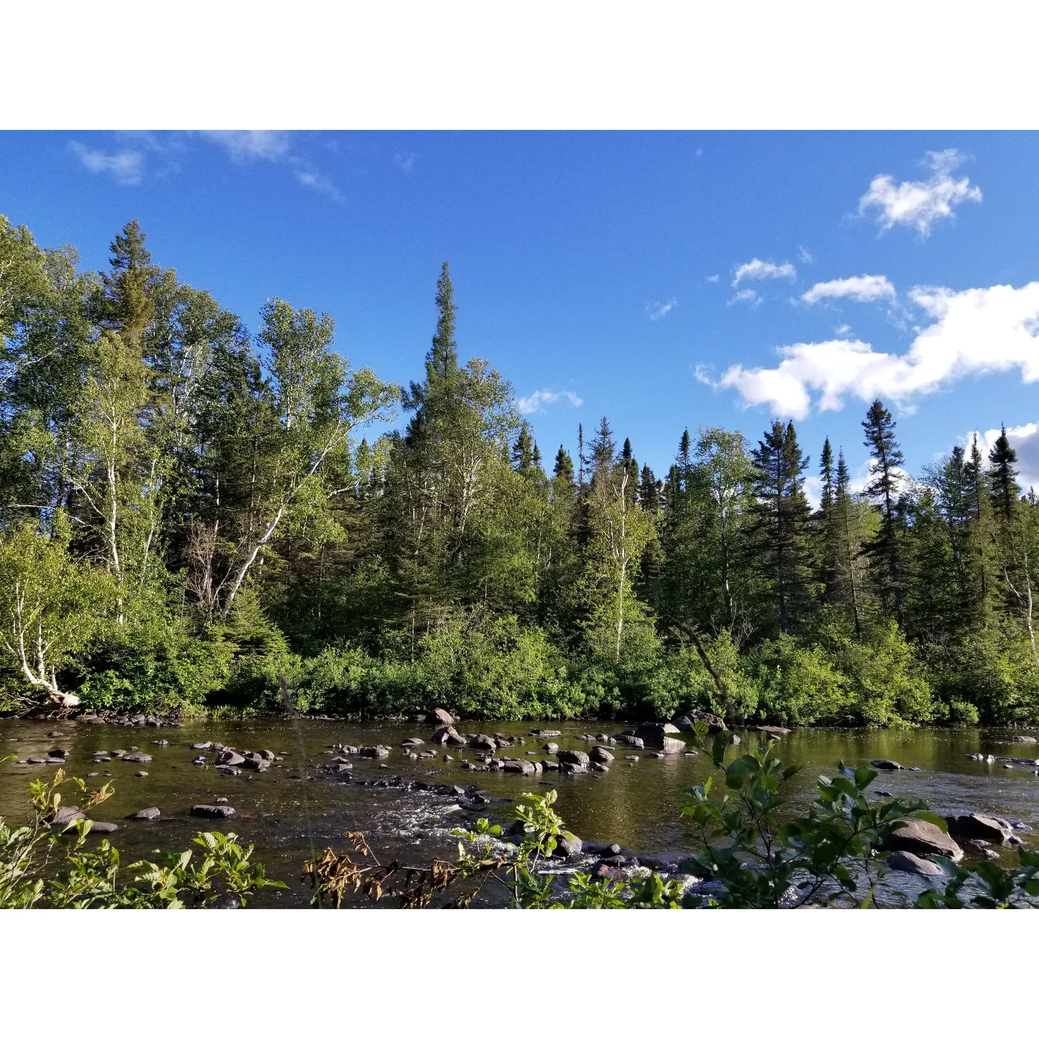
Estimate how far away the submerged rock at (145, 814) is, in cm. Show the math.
Opposite edges: (126, 816), (160, 816)
Real size ≈ 36.8 cm
Apparent size = 160 - 126 = 34 px
Focal length ≈ 610 px
Depth = focal length * real size / apparent size = 610 * 36.8 / 34 = 660.2 cm
